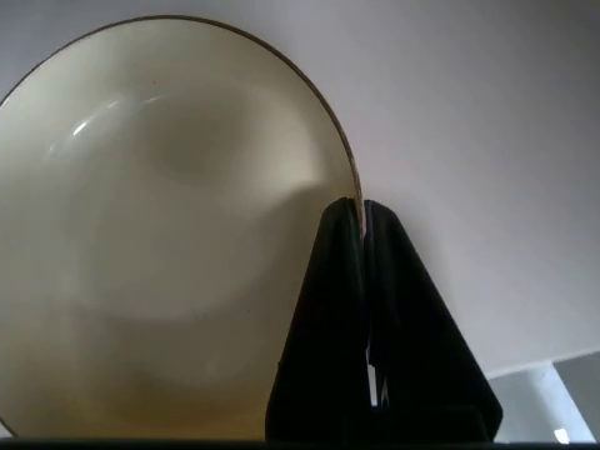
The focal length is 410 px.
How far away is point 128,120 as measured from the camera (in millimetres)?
192

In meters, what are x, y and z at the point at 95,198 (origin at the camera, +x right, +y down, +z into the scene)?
(-0.092, -0.012, 0.191)

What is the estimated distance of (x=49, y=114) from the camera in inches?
7.10

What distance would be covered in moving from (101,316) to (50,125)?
0.085m

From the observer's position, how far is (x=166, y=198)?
191 millimetres

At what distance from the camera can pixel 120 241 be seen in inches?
7.52

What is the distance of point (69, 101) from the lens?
0.594 ft

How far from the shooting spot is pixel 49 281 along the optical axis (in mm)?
184

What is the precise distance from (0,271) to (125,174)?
62 mm

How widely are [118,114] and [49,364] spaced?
0.110 m

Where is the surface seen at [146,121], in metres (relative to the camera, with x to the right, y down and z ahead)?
(-0.069, -0.047, 0.191)

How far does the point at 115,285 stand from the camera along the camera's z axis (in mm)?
188

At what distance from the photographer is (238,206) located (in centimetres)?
17.9

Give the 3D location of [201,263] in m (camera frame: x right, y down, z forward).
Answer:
(-0.043, 0.017, 0.183)

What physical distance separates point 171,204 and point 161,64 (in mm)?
60

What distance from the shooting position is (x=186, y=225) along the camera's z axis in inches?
7.41

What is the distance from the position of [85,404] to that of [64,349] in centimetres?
2.6

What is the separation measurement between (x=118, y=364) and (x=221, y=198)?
8.1cm
